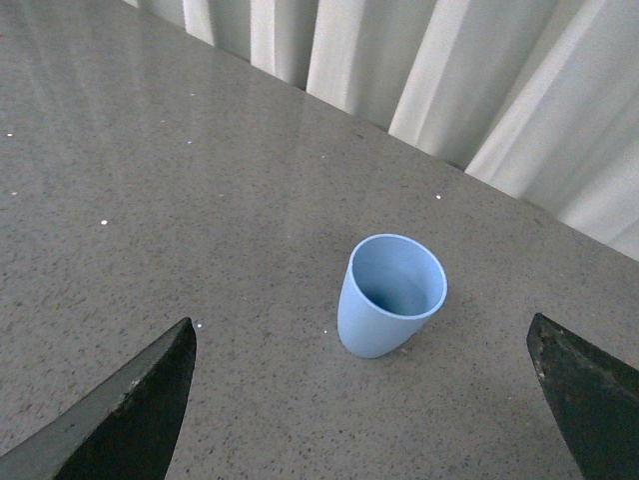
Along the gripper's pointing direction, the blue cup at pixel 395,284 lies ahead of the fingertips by 21.4 centimeters.
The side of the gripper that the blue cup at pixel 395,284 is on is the right.
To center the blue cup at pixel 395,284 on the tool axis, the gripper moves 6.0 centimeters right and 13.9 centimeters down.
